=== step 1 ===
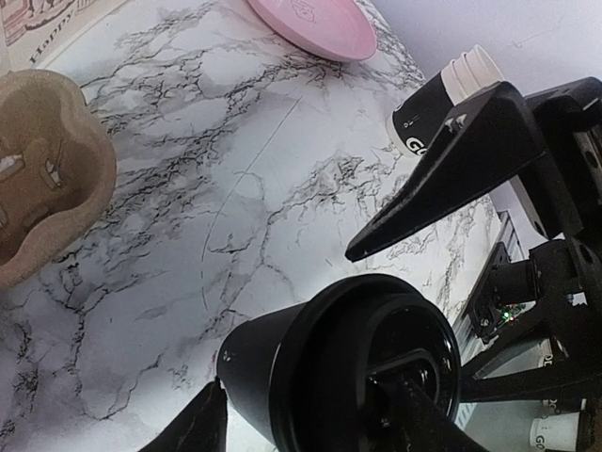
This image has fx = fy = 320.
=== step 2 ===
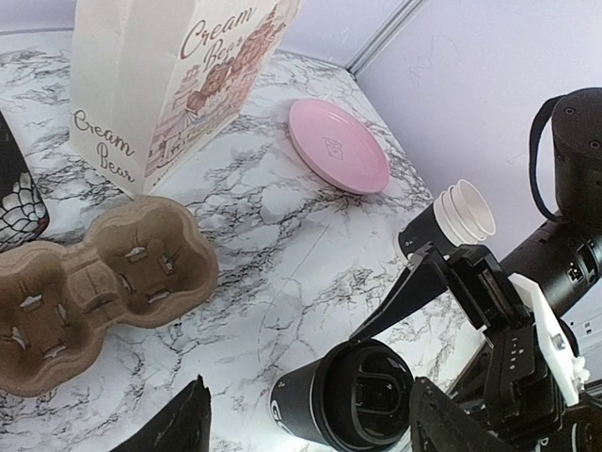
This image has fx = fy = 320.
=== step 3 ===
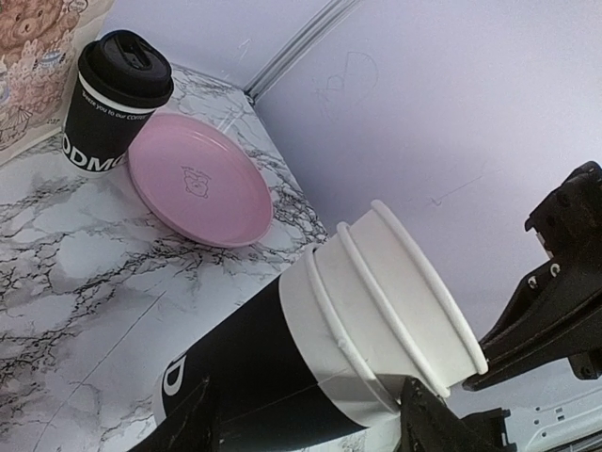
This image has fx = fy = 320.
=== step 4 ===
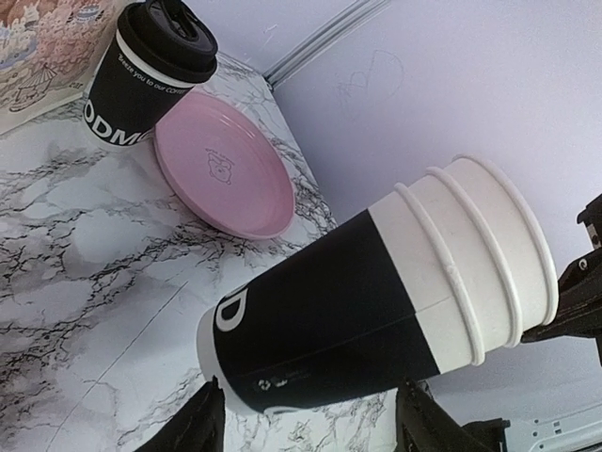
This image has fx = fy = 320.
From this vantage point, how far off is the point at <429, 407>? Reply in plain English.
I'd estimate 2.8 in.
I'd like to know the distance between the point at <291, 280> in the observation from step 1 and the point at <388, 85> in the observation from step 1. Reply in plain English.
It comes to 12.4 in.
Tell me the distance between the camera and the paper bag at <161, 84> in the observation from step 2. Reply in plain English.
I'd say 7.2 in.
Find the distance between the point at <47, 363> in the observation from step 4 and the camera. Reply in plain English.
Close to 5.2 in.
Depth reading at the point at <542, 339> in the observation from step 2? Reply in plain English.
Somewhere near 3.7 in.
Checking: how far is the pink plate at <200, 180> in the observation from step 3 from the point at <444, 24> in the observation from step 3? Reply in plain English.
Close to 20.4 in.
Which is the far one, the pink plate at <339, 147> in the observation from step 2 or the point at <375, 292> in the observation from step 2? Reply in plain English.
I'd go with the pink plate at <339, 147> in the observation from step 2.
